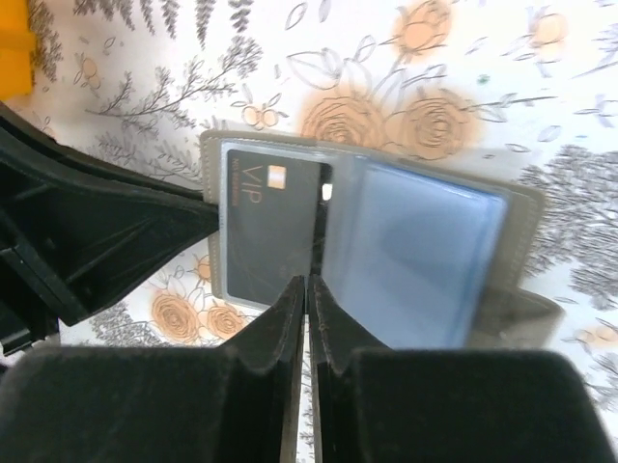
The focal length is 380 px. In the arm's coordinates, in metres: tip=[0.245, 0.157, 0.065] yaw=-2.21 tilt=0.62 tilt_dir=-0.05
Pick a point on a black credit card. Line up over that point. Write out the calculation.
Black credit card: at (273, 233)
Spot straight below the gripper: (337, 247)
Error right in the picture: about -0.032 m
Error up in the picture: about 0.003 m
Picture right, in the arm's axes = (cos(yaw), sin(yaw)) = (cos(-2.21), sin(-2.21)) = (-0.597, -0.803)
Picture up, in the arm's axes = (-sin(yaw), cos(yaw)) = (0.803, -0.597)
Move = error right * picture right + error up * picture up = -0.032 * (-0.597, -0.803) + 0.003 * (0.803, -0.597) = (0.022, 0.024) m
Target = tip + move = (0.245, 0.157) + (0.022, 0.024) = (0.267, 0.181) m
Length of the move = sqrt(0.022^2 + 0.024^2) = 0.033 m
Lined up before moving (within 0.02 m)? 0.033 >= 0.02, so no
